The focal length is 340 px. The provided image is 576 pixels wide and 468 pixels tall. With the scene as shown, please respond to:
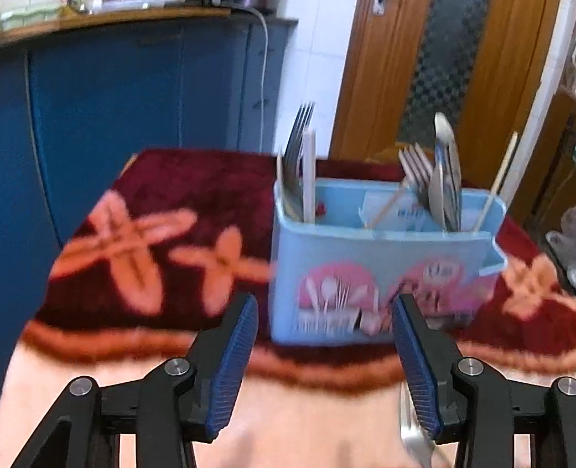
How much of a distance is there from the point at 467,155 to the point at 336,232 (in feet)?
4.737

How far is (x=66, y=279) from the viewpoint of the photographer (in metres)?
0.261

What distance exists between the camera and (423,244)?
0.199 metres

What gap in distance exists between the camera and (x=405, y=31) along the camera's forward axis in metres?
1.141

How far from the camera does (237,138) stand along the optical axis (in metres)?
1.299

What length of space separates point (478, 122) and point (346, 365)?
1417mm

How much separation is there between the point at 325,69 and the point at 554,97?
102.3 cm

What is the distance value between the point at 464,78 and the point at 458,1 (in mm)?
340

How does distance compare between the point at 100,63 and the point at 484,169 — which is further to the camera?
the point at 484,169

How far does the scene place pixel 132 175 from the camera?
1.346 feet

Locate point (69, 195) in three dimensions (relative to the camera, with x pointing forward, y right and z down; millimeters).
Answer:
(619, -470, -73)

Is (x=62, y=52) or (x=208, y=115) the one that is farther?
(x=208, y=115)

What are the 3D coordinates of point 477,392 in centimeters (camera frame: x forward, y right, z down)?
(6.4, 4.2, 3.7)

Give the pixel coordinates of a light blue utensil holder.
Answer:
[383, 268]

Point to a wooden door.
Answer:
(452,16)

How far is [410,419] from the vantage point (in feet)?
0.647

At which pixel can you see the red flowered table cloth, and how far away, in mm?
(142, 254), 302 mm

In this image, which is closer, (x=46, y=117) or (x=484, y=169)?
(x=46, y=117)

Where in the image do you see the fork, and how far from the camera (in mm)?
[416, 442], 184 mm

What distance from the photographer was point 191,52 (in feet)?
2.714

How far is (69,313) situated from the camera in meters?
0.236
